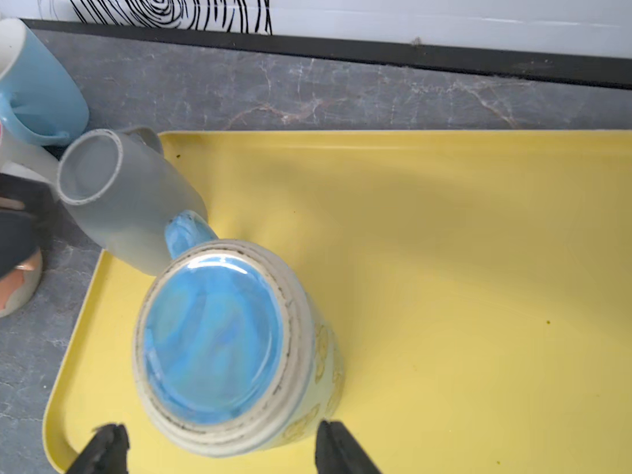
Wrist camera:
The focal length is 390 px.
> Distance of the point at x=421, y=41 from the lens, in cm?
35.6 cm
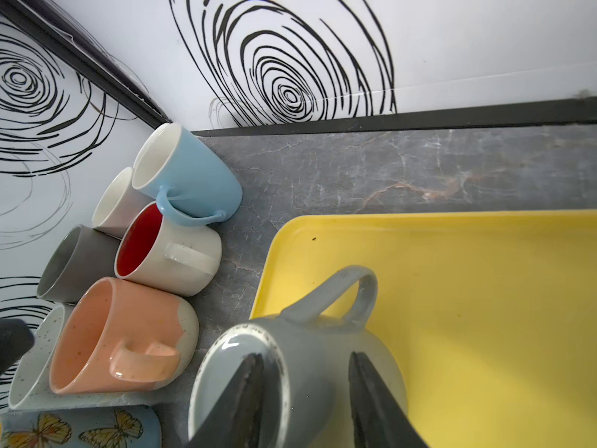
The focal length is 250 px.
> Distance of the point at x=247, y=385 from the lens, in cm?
7.5 cm
